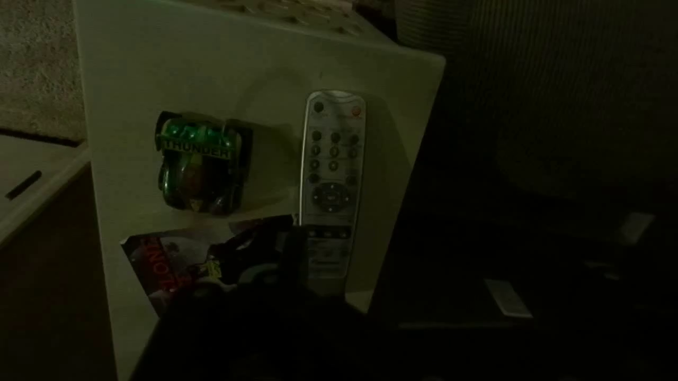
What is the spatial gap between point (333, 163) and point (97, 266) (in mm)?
694

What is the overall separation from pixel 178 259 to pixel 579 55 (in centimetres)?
40.6

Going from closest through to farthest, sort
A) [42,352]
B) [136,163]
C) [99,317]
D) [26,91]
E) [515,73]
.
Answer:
[136,163], [515,73], [42,352], [99,317], [26,91]

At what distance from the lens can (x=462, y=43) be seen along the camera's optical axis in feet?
1.260

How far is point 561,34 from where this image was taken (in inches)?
14.14

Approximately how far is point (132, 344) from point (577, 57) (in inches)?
21.33

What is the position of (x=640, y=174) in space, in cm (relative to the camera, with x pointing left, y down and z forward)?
(-32.2, -1.9, 41.8)

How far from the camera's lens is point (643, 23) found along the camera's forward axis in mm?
361

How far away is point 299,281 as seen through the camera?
12.0 centimetres

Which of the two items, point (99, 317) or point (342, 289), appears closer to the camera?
point (342, 289)

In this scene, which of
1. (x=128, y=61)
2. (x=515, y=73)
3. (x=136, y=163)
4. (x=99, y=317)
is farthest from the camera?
(x=99, y=317)

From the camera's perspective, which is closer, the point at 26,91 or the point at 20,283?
the point at 20,283

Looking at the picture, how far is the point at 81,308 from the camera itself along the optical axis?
67.8cm

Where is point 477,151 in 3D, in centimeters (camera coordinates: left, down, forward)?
(-14.7, -4.4, 41.9)

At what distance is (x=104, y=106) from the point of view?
0.944 ft

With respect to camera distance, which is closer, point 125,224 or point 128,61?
point 128,61

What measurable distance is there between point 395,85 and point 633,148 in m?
0.283

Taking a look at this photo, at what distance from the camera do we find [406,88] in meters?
0.298

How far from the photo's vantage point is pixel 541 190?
1.464 ft

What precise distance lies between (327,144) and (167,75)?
4.88 inches

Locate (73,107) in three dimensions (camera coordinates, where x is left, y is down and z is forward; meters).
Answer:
(0.722, -0.231, 1.051)

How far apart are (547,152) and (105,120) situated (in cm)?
41.1

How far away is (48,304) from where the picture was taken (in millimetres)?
671
